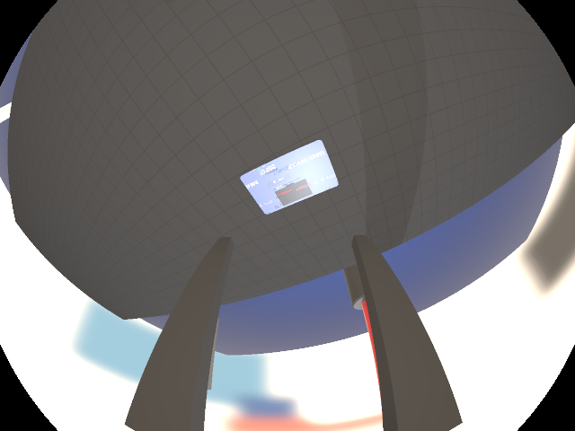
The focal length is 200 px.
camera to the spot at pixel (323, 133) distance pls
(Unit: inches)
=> 6.4 in
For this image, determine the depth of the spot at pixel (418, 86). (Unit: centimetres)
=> 12.8 cm
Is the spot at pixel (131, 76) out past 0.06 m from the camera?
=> Yes
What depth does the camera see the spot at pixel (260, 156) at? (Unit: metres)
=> 0.174 m
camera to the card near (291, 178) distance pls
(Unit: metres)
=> 0.189 m
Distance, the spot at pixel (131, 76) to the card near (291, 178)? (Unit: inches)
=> 7.6 in
